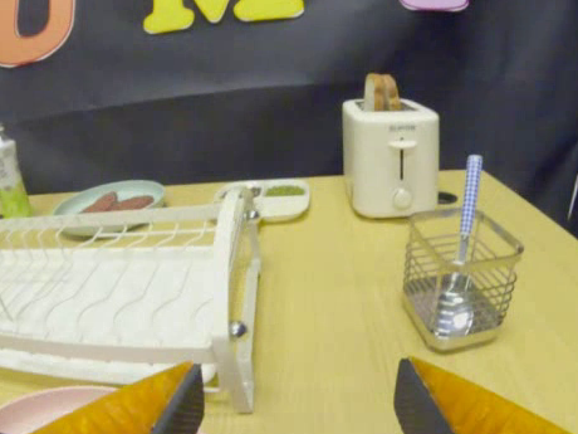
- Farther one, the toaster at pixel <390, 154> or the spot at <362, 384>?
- I'd go with the toaster at pixel <390, 154>.
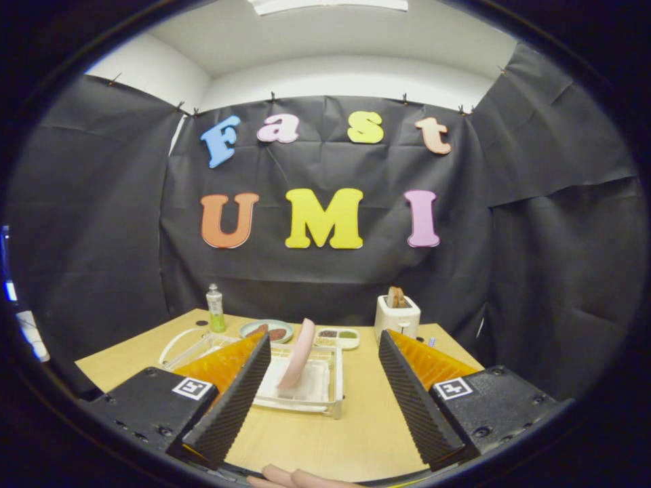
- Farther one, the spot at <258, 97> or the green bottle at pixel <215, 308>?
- I'd go with the spot at <258, 97>.
